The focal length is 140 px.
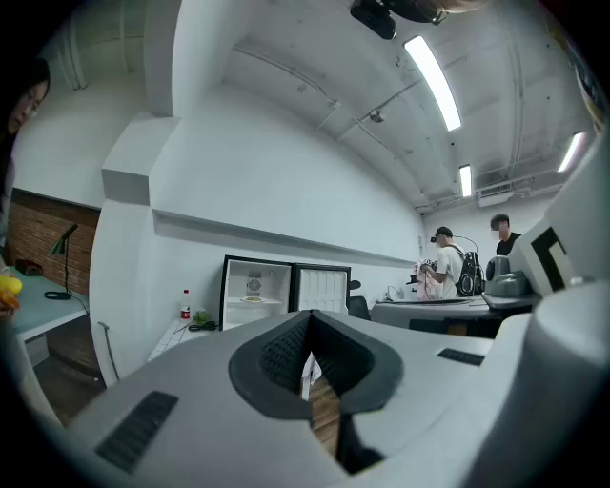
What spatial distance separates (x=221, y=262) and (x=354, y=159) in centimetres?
215.6

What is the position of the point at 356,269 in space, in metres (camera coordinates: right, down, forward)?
(0.641, 0.342, 1.757)

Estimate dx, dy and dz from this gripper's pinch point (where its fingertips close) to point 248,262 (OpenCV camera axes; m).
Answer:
(-0.330, 0.058, 0.649)

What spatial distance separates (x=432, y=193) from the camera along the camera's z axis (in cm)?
279.9

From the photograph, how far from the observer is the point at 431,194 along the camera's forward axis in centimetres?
284.9

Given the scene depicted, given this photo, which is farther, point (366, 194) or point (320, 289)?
point (366, 194)

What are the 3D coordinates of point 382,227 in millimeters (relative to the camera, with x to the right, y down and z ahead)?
(1181, -235, 2074)

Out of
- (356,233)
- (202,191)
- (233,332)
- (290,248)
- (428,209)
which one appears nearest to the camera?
(233,332)

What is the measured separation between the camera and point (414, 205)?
3.28 metres

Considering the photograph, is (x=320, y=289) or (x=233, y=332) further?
(x=320, y=289)

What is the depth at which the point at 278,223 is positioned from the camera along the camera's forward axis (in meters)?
1.13

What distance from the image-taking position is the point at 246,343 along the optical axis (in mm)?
61

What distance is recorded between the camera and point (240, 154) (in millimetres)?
1013

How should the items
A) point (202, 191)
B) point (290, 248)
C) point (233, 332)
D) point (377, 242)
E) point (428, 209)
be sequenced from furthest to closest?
point (428, 209) > point (377, 242) > point (290, 248) > point (202, 191) > point (233, 332)

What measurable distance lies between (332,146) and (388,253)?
5.819 ft

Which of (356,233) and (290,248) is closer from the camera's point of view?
(290,248)

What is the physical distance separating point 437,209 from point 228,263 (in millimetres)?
4894

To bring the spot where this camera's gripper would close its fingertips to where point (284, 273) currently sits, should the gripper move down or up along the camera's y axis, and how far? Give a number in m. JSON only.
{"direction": "down", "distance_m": 0.148}

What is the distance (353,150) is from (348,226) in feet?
4.38

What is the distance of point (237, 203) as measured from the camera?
96.8 cm

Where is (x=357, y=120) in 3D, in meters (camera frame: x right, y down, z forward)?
(0.625, -1.489, 1.388)

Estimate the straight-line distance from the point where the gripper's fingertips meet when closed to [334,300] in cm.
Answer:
85.7

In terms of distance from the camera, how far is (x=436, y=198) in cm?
285.7

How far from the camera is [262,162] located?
3.662 ft

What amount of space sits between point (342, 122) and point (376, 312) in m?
2.17

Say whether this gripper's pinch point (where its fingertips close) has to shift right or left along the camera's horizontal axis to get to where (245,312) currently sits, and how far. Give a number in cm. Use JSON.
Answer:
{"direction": "left", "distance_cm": 41.8}

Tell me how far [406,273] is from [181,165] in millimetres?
3736
